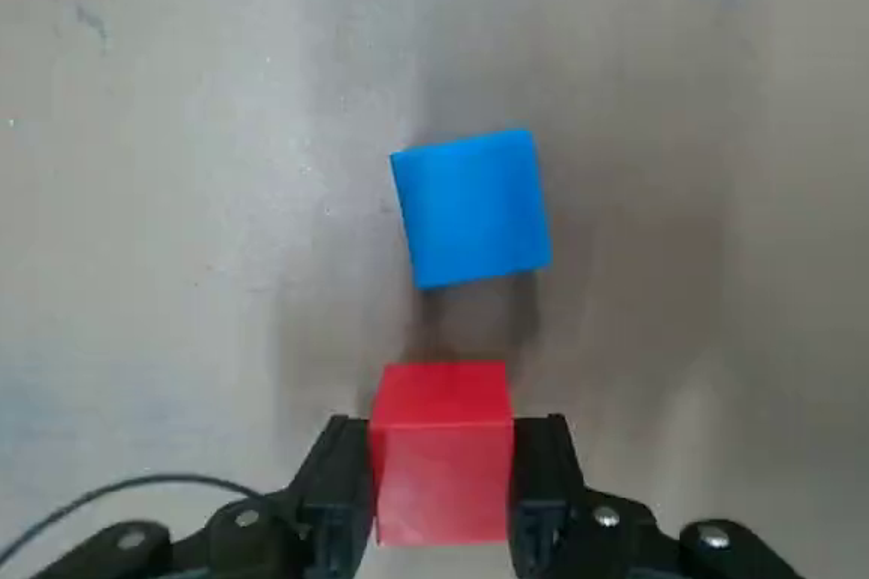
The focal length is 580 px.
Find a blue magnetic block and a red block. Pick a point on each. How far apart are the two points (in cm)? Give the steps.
Blue magnetic block: pixel (472, 205), depth ≈ 14.3 cm
Red block: pixel (442, 420), depth ≈ 13.0 cm
Difference across the image ≈ 5.0 cm
Depth difference = 14.3 − 13.0 = 1.3 cm
Distance = √(difference across the image² + depth difference²) = √(5.0² + 1.3²) = 5.2 cm
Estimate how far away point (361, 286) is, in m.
0.18
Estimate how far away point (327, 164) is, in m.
0.17
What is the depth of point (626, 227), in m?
0.18
